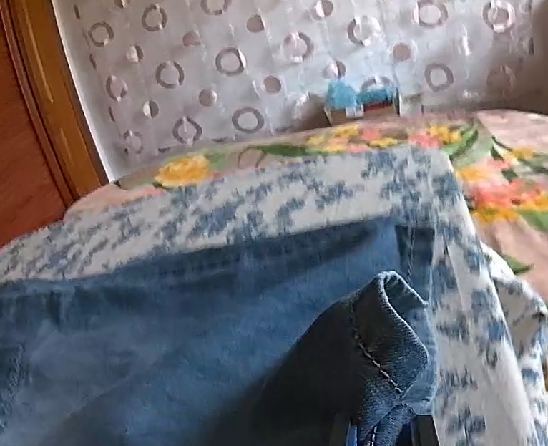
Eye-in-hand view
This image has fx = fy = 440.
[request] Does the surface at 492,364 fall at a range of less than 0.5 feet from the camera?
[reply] No
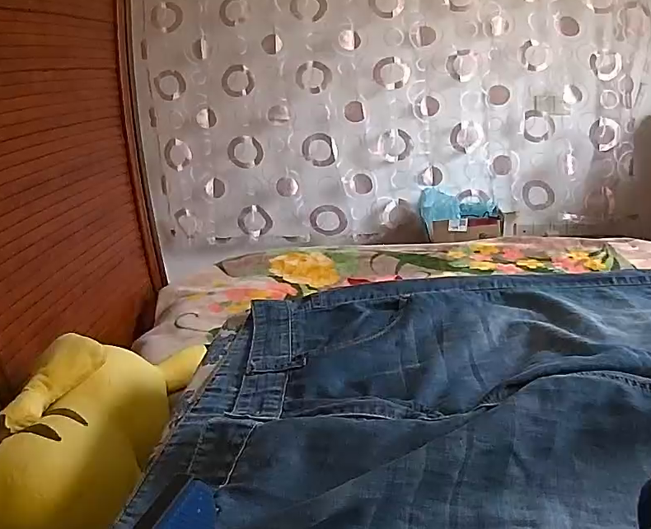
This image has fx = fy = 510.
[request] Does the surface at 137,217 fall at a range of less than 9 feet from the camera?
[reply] Yes
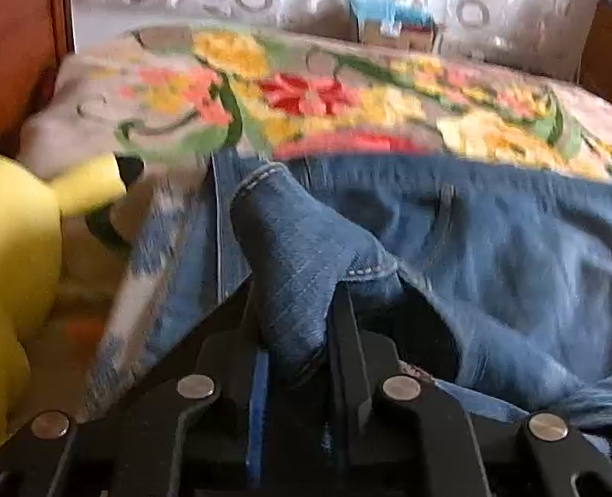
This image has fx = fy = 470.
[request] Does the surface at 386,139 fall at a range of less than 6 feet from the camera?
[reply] Yes
